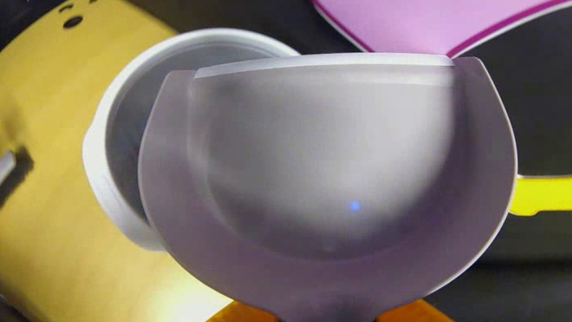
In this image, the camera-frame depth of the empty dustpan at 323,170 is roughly 0.148 m.
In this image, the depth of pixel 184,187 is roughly 0.151 m.
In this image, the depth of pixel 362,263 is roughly 0.129 m.
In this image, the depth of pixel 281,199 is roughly 0.152 m.
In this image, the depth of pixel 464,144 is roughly 0.128 m.
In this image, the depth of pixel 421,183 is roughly 0.136 m.
